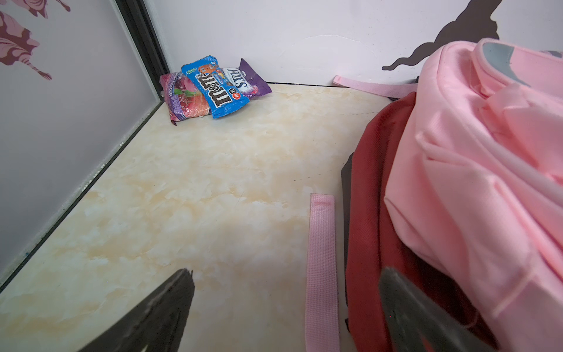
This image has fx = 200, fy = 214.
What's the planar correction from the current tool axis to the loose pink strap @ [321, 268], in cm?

3.4 right; 6.1 down

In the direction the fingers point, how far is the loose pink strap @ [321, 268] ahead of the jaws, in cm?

5.6

